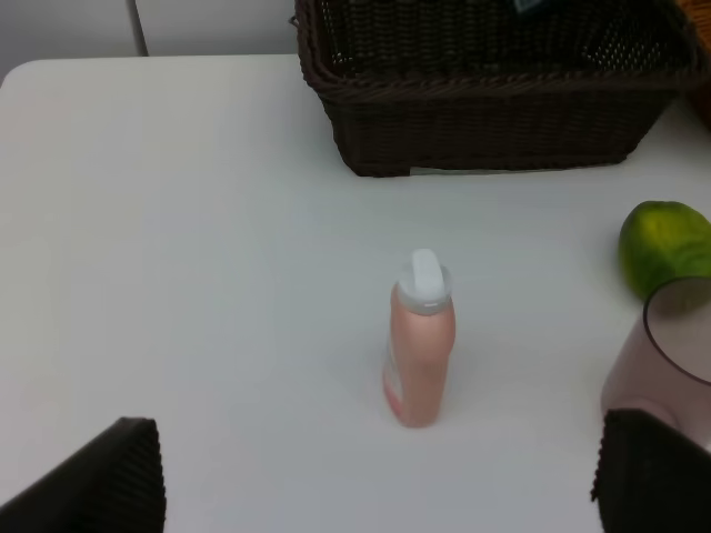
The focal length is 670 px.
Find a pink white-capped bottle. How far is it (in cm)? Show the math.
Pixel: (422, 345)
Endpoints: (388, 335), (454, 342)
Size in the image = sqrt((454 - 388)^2 + (342 - 335)^2) = 66 px
Real size ≈ 3.5 cm
Distance from the camera = focal length * real size / size in the image = 670 * 3.5 / 66 = 35.5 cm
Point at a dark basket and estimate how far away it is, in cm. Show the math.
Pixel: (489, 123)
Endpoints: (313, 88), (688, 88)
Size in the image = 688 - 313 = 375 px
Real size ≈ 25.2 cm
Distance from the camera = focal length * real size / size in the image = 670 * 25.2 / 375 = 45.0 cm
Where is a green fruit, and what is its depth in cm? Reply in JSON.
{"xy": [666, 248], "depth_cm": 43.3}
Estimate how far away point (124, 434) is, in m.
0.11
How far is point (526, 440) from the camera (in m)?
0.40
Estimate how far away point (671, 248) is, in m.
0.43
